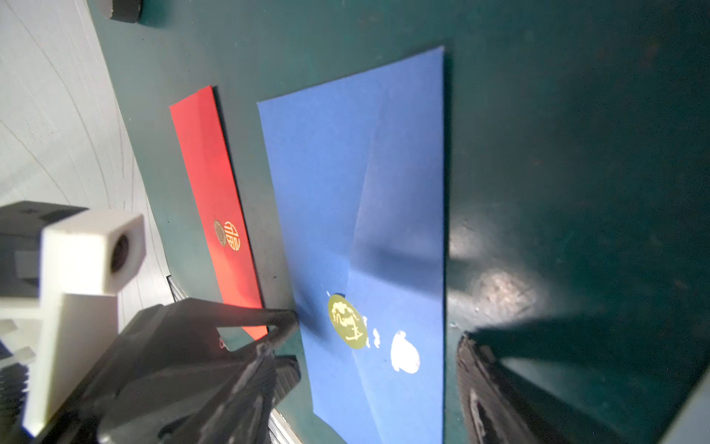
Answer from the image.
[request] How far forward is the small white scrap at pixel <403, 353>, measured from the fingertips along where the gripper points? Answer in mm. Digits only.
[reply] 15
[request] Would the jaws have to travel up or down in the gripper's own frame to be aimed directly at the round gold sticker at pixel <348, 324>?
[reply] down
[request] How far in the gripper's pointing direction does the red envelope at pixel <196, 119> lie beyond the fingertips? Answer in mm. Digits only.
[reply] 153
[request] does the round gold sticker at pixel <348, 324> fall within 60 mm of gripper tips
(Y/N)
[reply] Y
